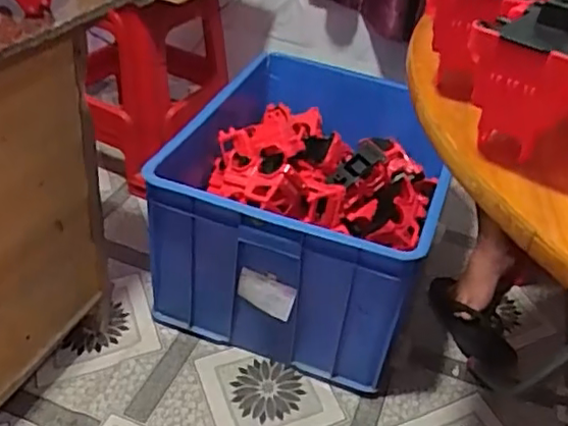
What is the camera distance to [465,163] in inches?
18.09

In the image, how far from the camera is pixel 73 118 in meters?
0.98

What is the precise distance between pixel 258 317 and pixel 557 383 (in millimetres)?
555

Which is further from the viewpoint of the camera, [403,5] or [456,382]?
[403,5]

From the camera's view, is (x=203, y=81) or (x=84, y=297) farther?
(x=203, y=81)

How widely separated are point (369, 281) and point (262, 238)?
185 mm

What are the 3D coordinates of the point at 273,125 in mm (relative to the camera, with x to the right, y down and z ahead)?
(-19, -161, 1196)

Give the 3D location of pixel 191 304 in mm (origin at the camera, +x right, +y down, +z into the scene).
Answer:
(-176, 174, 1234)

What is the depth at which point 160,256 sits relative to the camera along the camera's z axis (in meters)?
1.20

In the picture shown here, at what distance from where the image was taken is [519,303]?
1419 mm

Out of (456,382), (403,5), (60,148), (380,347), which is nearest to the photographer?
(60,148)

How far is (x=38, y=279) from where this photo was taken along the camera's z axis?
101.6 centimetres

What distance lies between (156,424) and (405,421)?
43.4 centimetres

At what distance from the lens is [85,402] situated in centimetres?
110.1

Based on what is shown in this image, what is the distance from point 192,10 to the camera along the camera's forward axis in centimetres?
152.1

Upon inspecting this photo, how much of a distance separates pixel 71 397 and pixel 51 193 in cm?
36.9

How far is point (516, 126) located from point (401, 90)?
1071 millimetres

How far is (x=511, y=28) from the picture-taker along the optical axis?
0.44 meters

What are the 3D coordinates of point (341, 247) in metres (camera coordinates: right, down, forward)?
(0.089, 0.053, 1.003)

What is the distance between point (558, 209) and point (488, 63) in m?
0.11

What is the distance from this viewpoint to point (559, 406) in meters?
1.14

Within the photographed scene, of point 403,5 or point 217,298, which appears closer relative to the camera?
point 217,298

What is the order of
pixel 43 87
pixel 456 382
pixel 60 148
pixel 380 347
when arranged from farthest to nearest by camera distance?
pixel 456 382
pixel 380 347
pixel 60 148
pixel 43 87
